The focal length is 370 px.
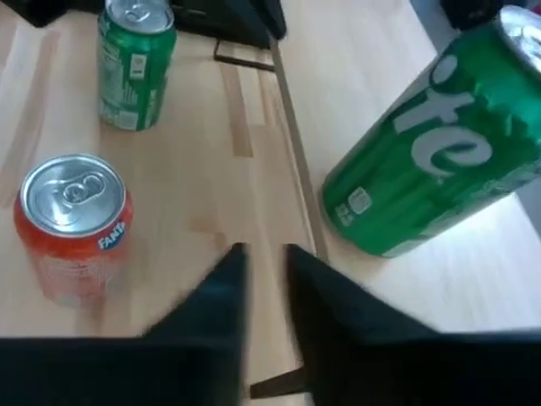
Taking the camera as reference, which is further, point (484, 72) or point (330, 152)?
point (330, 152)

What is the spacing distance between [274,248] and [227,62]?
269 millimetres

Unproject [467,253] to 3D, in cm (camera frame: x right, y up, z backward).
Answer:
(13.1, -3.4, -25.7)

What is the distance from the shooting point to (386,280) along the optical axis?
218mm

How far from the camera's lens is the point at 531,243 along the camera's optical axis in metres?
0.293

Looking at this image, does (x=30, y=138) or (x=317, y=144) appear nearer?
(x=317, y=144)

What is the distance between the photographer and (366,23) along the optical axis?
37.6cm

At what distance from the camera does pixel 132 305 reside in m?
0.291

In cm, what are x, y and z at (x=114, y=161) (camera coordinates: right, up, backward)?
(-15.4, 4.0, -34.8)

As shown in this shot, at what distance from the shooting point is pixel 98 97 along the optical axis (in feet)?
1.133

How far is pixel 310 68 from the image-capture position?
0.298 m

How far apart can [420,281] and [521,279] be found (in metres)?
0.091

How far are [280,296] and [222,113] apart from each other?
0.225 meters

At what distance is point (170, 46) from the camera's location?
12.02 inches

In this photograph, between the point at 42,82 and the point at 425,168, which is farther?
the point at 42,82

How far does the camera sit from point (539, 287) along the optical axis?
270 millimetres

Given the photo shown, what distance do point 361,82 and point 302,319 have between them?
27.1cm

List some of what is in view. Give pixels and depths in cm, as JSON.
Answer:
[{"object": "black shelf post", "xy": [287, 113], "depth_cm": 27.0}, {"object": "orange Fanta can", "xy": [73, 226], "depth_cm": 18.7}]
